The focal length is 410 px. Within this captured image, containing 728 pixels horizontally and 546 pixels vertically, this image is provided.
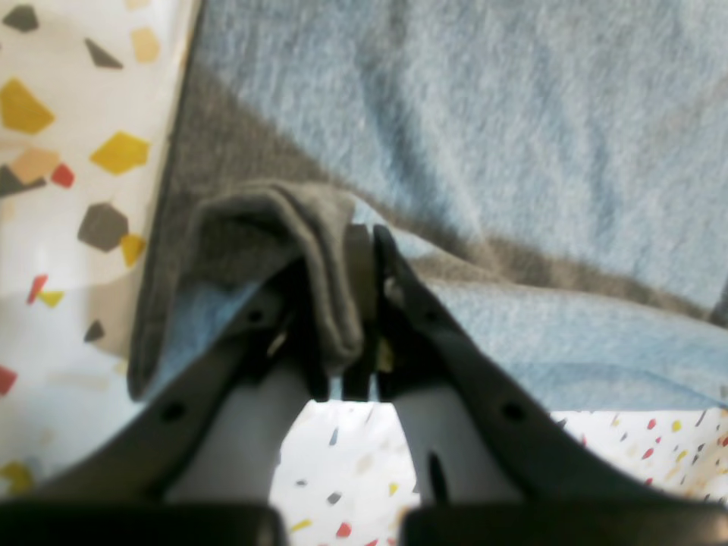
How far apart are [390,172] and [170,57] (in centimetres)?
8.2

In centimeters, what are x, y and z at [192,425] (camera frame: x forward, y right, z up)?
(6.0, -2.6, -2.3)

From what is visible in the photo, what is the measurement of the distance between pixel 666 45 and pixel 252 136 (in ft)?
0.669

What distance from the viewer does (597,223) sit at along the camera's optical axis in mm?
213

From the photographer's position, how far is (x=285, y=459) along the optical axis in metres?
0.169

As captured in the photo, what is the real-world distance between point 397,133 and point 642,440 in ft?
0.844

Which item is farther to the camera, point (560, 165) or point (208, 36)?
point (560, 165)

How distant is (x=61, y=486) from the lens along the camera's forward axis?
50 millimetres

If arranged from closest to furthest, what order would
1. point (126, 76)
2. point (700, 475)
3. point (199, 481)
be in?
point (199, 481), point (126, 76), point (700, 475)

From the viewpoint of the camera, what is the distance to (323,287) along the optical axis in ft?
0.331

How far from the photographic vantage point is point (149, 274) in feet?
0.428

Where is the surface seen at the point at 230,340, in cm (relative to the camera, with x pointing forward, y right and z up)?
(7.9, -2.6, -1.3)

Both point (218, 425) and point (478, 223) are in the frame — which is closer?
point (218, 425)

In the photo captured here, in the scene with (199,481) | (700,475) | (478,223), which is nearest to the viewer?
(199,481)

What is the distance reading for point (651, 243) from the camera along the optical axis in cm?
23.4

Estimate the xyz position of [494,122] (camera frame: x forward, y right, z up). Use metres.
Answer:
(0.173, 0.054, 0.062)

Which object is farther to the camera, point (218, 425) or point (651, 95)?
point (651, 95)

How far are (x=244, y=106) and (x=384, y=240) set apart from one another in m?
0.064

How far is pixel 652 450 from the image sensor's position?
279 mm

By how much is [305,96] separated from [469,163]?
7.3cm

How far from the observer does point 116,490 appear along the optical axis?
4.9 centimetres

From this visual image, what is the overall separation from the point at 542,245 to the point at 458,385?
0.152 m

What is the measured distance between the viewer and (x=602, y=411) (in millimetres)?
229
